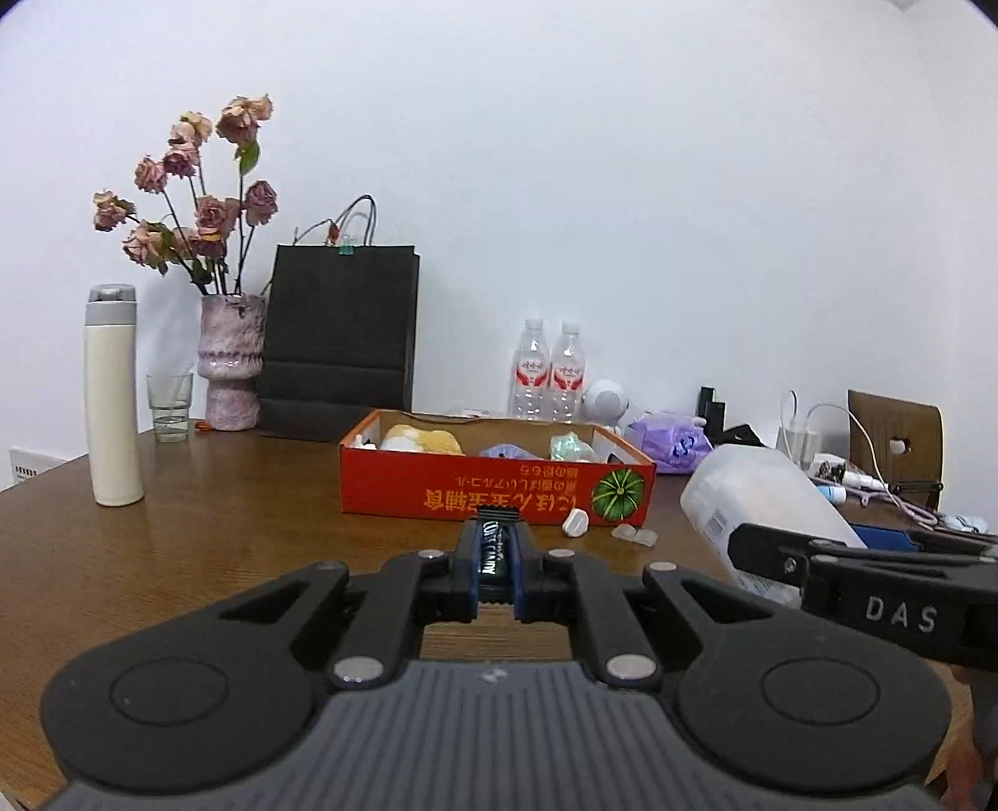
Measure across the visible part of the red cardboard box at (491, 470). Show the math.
Real span ~ 32.5 cm
Endpoints: (340, 459), (653, 482)
Span in pixels = sqrt((653 - 340)**2 + (482 - 459)**2) = 314 px
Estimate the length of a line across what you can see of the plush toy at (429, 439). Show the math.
Real span ~ 9.6 cm
Endpoints: (385, 436), (457, 441)
Span in pixels = sqrt((457 - 385)**2 + (441 - 436)**2) = 72 px
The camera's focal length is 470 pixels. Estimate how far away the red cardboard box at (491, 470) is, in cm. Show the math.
Distance from the camera = focal length * real span / span in pixels = 470 * 32.5 / 314 = 48.6 cm
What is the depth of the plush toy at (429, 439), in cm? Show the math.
Distance from the camera = focal length * real span / span in pixels = 470 * 9.6 / 72 = 62.7 cm
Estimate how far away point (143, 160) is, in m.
0.527
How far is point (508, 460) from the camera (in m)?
0.454
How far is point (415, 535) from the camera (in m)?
0.425
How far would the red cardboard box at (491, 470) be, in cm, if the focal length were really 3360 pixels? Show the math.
Distance from the camera = focal length * real span / span in pixels = 3360 * 32.5 / 314 = 347.8 cm
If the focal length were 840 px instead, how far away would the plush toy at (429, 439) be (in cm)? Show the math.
Distance from the camera = focal length * real span / span in pixels = 840 * 9.6 / 72 = 112.0 cm
